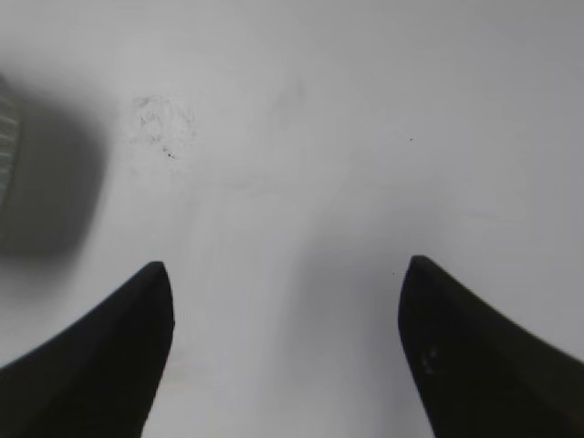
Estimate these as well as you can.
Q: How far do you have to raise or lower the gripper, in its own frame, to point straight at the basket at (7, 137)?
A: 2.3 cm down
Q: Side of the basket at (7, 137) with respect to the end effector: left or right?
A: left
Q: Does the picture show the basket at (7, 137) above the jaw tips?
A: yes
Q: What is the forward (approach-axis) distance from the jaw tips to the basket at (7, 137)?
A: about 23.6 cm
